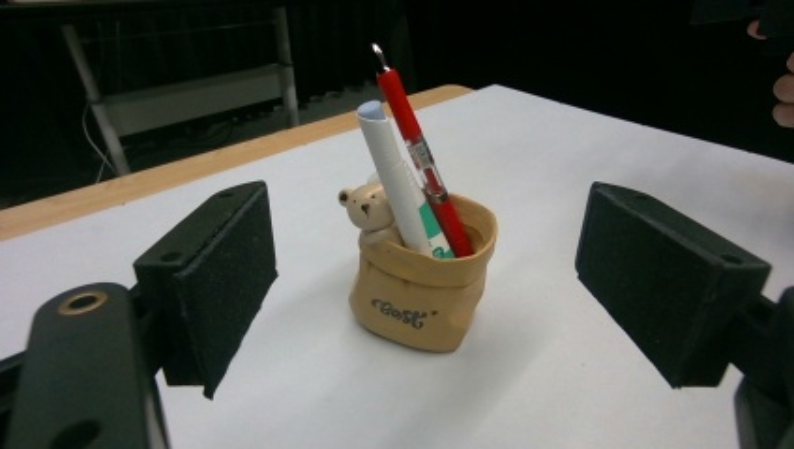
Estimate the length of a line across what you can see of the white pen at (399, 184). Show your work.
Real size ~ 1.4 cm
Opposite edges: (386, 191), (413, 178)
Size in pixels = sqrt((413 - 386)**2 + (191 - 178)**2) = 30 px
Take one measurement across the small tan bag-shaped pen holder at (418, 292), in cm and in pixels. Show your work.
Real size ~ 7.1 cm
Opposite edges: (360, 253), (484, 283)
Size in pixels = sqrt((484 - 360)**2 + (283 - 253)**2) = 128 px
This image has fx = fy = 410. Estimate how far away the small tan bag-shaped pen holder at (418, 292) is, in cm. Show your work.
Depth = focal length * real size / size in pixels = 410 * 7.1 / 128 = 22.7 cm
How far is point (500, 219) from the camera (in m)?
0.373
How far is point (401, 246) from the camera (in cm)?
21.9
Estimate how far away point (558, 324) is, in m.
0.271
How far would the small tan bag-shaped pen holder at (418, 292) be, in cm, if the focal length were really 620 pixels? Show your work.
Depth = focal length * real size / size in pixels = 620 * 7.1 / 128 = 34.4 cm
